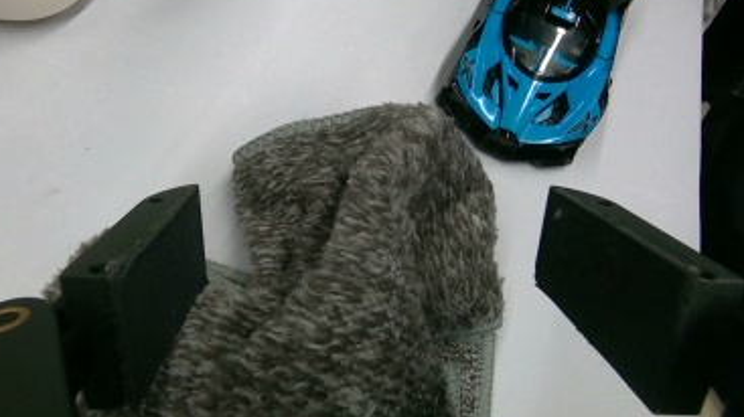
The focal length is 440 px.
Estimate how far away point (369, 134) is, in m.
0.154
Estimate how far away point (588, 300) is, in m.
0.084
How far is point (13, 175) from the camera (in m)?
0.174
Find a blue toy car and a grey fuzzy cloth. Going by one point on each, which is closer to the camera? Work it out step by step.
Blue toy car: pixel (522, 96), depth ≈ 19.2 cm
Grey fuzzy cloth: pixel (339, 337), depth ≈ 9.1 cm
Compare the depths: 9.1 < 19.2
Closer: grey fuzzy cloth
